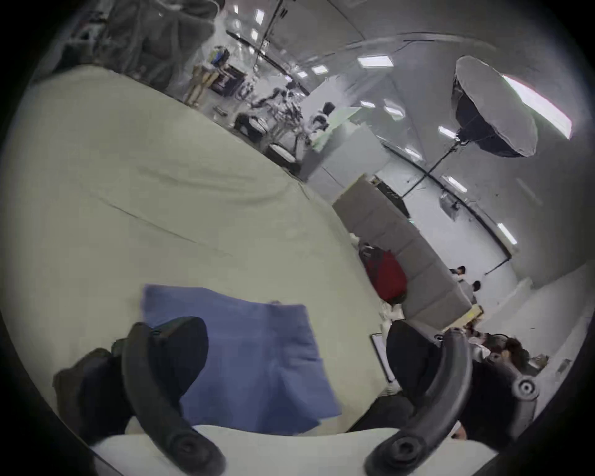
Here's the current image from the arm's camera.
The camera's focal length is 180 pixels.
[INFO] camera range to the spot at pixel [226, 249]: 11.4 in
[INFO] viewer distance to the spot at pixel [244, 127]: 115.3 in
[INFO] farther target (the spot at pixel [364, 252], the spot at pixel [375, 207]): The spot at pixel [375, 207]
